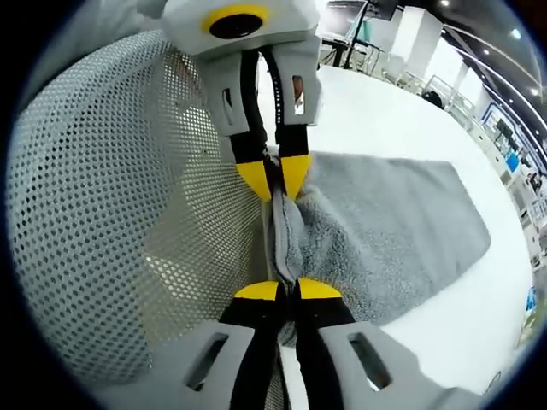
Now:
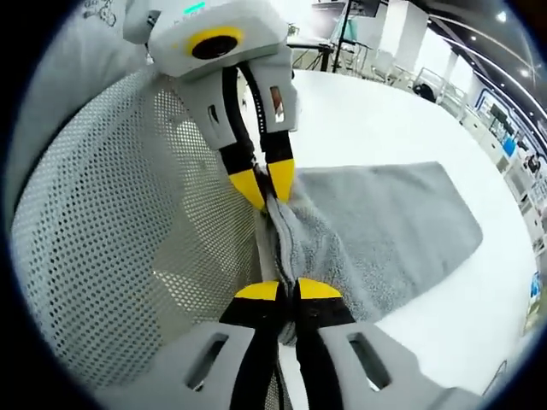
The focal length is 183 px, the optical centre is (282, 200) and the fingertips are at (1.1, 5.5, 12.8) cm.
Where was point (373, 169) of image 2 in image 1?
[390, 160]
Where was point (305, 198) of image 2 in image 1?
[315, 190]
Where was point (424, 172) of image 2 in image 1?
[437, 170]
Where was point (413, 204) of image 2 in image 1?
[428, 199]
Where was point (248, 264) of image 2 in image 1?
[247, 255]
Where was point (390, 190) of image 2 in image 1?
[406, 184]
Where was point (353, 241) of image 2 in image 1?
[372, 231]
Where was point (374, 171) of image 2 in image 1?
[391, 162]
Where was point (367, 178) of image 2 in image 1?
[383, 168]
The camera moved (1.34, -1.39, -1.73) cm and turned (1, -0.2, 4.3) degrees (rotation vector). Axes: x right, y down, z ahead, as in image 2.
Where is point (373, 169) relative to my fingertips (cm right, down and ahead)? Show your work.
Match in image 1: (390, 160)
Lens distortion: too large to triangulate
Estimated depth ≈ 21.6 cm
Right of the camera ≈ 11.9 cm
Down from the camera ≈ -4.0 cm
Offset = (right, down, depth) - fingertips = (11.9, -4.0, 21.6) - (1.1, 5.5, 12.8) = (10.8, -9.5, 8.8) cm
Would the fingertips close on that exact spot? no
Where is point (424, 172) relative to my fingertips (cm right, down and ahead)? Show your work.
Match in image 1: (437, 170)
Lens distortion: too large to triangulate
Estimated depth ≈ 22.1 cm
Right of the camera ≈ 22.3 cm
Down from the camera ≈ -4.3 cm
Offset = (right, down, depth) - fingertips = (22.3, -4.3, 22.1) - (1.1, 5.5, 12.8) = (21.2, -9.8, 9.3) cm
Would the fingertips close on that exact spot? no
